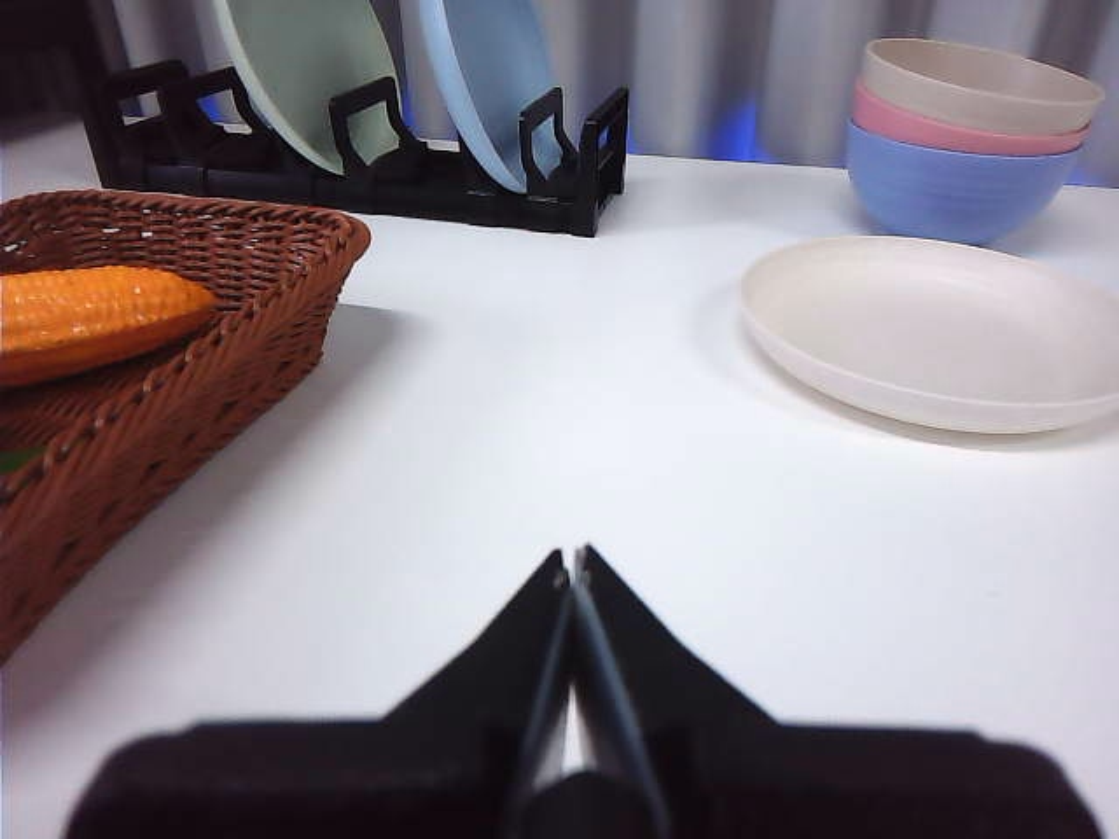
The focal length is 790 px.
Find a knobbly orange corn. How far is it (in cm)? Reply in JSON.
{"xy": [95, 317], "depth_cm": 34.0}
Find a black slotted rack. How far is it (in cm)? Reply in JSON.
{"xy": [378, 158], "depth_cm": 64.3}
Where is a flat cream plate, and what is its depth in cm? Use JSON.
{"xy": [936, 334], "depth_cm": 43.8}
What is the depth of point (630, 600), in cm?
10.8
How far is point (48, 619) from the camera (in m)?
0.26
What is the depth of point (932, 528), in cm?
30.8
